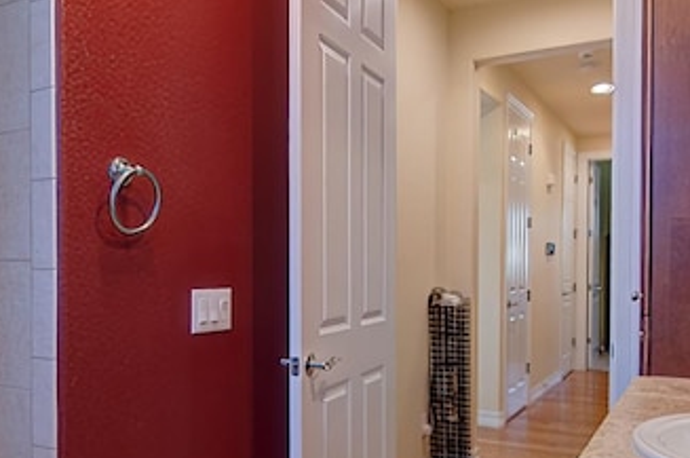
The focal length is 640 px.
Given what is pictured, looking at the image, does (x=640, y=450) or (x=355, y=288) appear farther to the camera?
(x=355, y=288)

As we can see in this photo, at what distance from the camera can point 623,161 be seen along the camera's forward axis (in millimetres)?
2063

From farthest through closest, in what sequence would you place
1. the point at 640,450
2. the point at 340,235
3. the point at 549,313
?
the point at 549,313 > the point at 340,235 > the point at 640,450

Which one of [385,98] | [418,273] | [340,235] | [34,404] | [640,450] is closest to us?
[640,450]

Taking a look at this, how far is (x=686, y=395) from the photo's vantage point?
1588mm

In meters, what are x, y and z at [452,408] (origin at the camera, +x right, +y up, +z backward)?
(0.59, -1.00, -3.46)

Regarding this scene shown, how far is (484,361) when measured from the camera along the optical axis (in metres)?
4.42

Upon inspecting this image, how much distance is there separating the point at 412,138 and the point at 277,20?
54.2 inches

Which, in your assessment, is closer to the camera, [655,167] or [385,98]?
[655,167]

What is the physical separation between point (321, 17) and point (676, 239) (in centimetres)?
125

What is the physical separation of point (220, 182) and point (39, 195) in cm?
58

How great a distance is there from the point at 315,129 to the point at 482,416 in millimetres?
3238

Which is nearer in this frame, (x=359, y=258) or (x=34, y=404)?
(x=34, y=404)

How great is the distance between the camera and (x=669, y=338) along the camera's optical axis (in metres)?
1.92

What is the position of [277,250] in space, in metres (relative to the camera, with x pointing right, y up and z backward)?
(-0.23, -0.08, -2.11)

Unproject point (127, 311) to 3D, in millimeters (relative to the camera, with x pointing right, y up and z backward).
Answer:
(-523, -200, -1495)

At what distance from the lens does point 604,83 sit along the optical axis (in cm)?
529

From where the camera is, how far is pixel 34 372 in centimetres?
133

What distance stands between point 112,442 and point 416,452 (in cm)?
219

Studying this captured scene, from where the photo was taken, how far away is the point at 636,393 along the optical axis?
162 cm

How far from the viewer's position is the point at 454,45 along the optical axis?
4.01 metres

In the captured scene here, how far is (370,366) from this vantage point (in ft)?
7.42

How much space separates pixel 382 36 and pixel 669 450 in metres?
1.82
